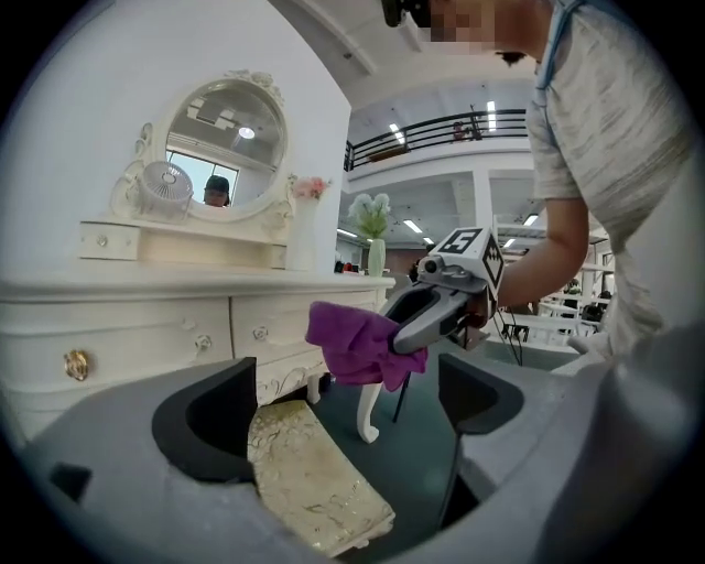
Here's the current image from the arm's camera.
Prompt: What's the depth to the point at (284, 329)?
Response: approx. 268 millimeters

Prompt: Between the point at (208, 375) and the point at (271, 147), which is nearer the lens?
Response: the point at (208, 375)

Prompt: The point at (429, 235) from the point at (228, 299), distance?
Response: approx. 5433 millimeters

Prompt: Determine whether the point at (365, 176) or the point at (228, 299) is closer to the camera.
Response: the point at (228, 299)

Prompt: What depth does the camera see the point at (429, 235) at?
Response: approx. 4771 millimeters

